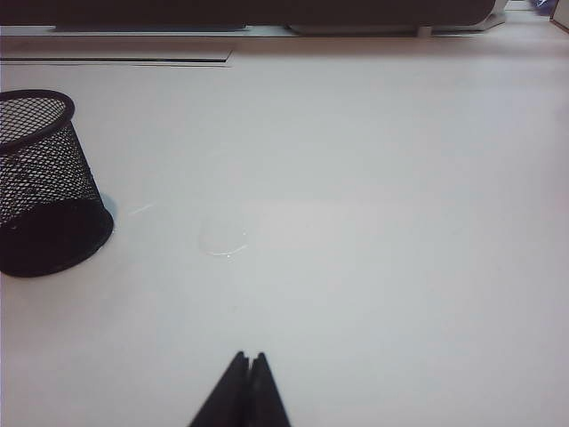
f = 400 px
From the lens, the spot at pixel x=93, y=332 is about 24.4 centimetres away.
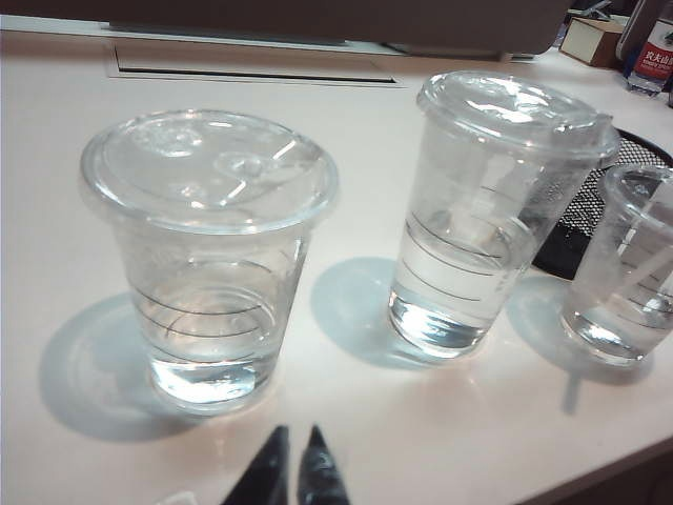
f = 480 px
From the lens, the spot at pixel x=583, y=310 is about 31.1 centimetres away.
